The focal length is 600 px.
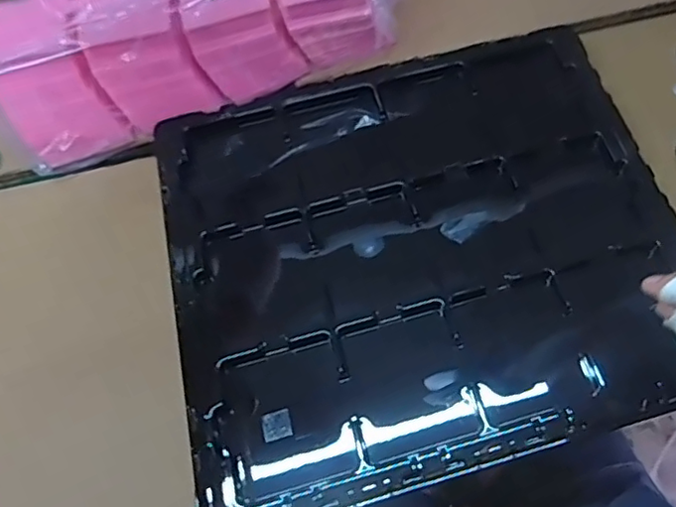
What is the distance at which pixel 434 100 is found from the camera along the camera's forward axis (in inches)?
20.44

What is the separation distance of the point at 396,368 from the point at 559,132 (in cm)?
23.7

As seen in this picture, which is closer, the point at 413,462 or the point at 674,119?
the point at 413,462

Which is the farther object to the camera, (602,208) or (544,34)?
(544,34)

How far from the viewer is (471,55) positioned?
536 mm

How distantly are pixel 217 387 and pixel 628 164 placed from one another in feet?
1.154

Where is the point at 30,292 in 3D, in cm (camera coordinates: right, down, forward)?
(-24.5, 3.3, 54.0)

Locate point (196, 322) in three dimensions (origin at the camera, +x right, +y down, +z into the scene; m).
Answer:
(-0.097, 0.050, 0.452)

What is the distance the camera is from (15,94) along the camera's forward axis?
54.8 centimetres

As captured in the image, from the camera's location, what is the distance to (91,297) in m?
0.565

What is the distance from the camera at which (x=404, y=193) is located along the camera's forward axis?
0.477 meters

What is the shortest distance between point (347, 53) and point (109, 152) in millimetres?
222

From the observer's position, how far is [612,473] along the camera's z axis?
18.59 inches

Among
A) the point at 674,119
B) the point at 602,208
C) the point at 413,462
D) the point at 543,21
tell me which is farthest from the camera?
the point at 543,21

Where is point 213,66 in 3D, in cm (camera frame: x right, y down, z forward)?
(-10.1, -16.0, 55.1)

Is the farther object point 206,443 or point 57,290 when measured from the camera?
point 57,290

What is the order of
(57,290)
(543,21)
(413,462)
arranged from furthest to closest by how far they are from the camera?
1. (543,21)
2. (57,290)
3. (413,462)

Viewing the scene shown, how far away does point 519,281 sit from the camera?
1.418 ft

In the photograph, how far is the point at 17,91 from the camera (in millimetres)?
548

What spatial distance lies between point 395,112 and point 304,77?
0.318 feet

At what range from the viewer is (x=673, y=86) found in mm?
505

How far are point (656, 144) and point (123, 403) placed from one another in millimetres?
513

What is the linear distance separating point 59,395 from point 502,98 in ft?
1.455
